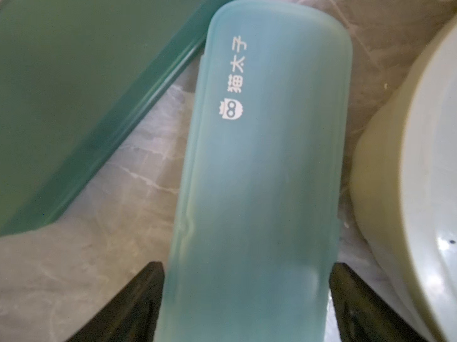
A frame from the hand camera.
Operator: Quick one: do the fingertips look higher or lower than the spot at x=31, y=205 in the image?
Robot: Lower
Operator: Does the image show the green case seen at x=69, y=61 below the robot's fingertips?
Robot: No
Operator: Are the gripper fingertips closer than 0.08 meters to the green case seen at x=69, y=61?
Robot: No
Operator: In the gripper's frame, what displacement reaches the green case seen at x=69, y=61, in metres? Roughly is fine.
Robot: 0.08 to the left, 0.08 up, 0.04 forward
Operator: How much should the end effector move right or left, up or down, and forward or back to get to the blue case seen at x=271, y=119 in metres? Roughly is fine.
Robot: 0.01 to the right, 0.06 up, 0.03 forward
